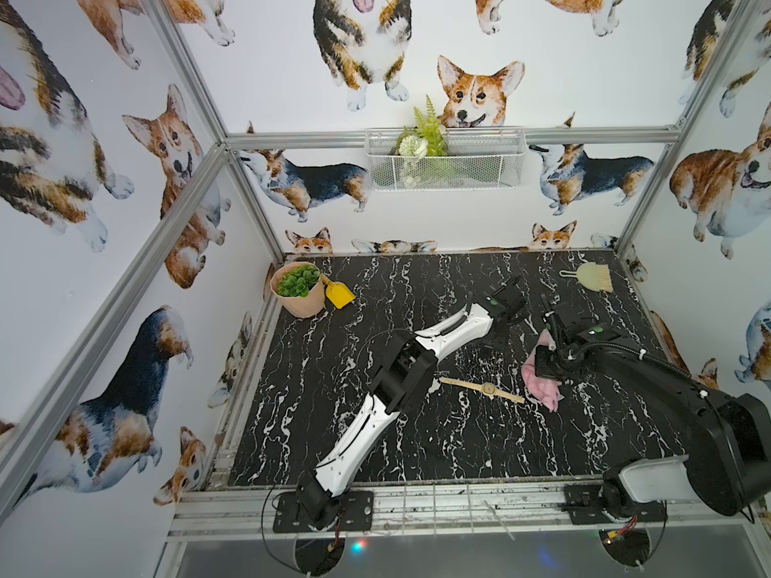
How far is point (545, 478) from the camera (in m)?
0.81
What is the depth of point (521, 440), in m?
0.85
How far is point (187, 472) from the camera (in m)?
0.80
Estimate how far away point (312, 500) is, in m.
0.66
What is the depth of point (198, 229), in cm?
84.3
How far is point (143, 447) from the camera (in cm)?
67.0
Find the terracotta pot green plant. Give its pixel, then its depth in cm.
(300, 286), 96.7 cm
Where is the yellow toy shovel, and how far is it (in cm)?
(338, 292), 112.0 cm
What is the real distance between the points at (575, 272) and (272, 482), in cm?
102.7
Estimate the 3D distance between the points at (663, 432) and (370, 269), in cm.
93.2
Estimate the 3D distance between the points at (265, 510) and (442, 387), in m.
0.45
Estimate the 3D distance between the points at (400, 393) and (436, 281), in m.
0.59
